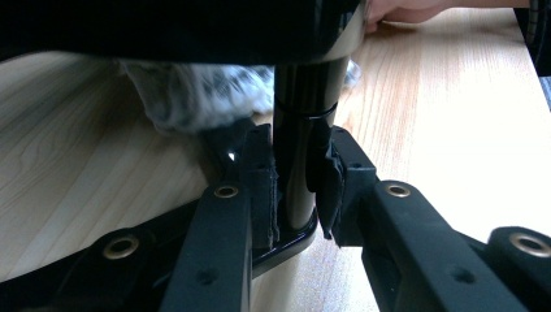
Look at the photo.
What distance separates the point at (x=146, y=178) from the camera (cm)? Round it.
Roughly 15 centimetres.
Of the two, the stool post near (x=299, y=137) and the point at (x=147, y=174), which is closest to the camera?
The stool post near (x=299, y=137) is nearer.
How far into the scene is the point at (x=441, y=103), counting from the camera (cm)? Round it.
Looks like 19 centimetres.
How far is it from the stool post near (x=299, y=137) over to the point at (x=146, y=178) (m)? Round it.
I get 0.10 metres.
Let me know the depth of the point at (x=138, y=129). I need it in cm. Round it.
Roughly 17 centimetres.
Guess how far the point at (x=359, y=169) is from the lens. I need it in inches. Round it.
The camera is 3 inches from the point at (x=359, y=169).
